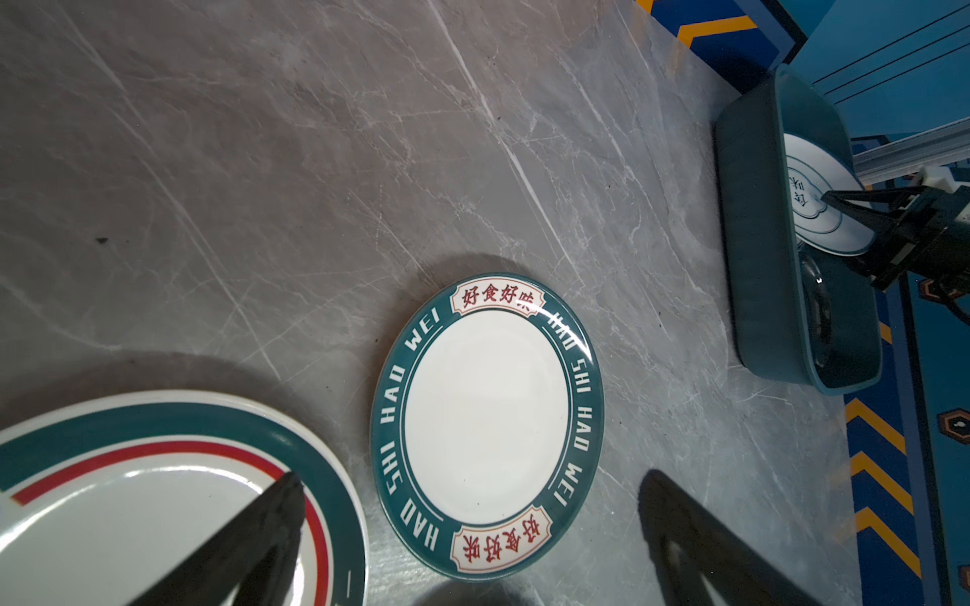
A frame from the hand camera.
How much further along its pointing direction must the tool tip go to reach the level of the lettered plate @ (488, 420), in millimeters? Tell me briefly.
The approach-axis offset between the TCP and the lettered plate @ (488, 420) is 114 mm.
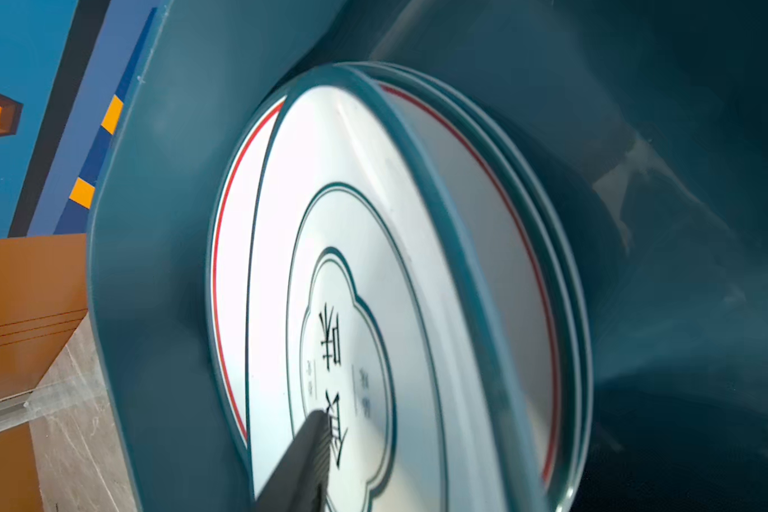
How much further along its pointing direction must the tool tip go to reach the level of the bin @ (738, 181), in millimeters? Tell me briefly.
The approach-axis offset between the TCP and the bin @ (738, 181) is 23 mm.
